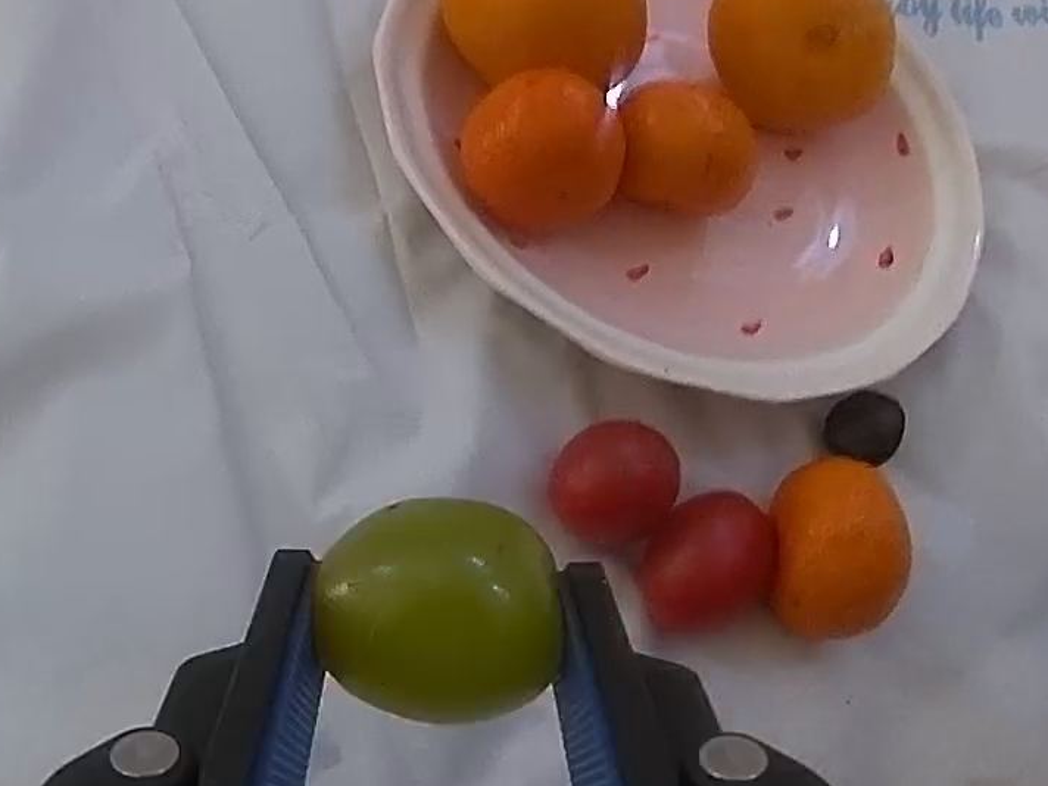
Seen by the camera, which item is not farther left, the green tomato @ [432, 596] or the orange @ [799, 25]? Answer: the orange
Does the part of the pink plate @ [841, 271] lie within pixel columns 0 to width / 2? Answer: no
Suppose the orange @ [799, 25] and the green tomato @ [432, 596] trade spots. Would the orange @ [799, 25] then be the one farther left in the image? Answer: yes
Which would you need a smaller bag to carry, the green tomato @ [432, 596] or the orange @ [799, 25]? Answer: the green tomato
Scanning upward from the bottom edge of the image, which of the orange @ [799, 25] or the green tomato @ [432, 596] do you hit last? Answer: the orange
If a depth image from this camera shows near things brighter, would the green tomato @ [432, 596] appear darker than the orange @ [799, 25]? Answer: no
